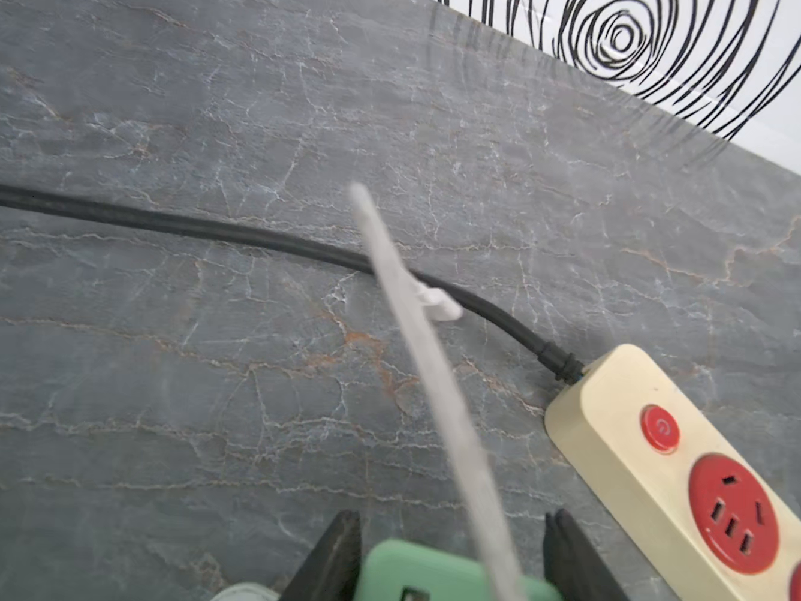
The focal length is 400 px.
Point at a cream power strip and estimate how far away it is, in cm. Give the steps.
Location: (755, 575)
Endpoints: (670, 584), (772, 490)
Apparent size = sqrt((772 - 670)**2 + (584 - 490)**2) = 139 px
True size ~ 5.2 cm
Depth = focal length * true size / apparent size = 400 * 5.2 / 139 = 15.0 cm
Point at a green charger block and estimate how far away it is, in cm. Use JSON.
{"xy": [423, 598], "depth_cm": 8.1}
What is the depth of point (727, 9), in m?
0.328
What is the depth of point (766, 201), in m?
0.322
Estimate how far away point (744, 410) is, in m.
0.212
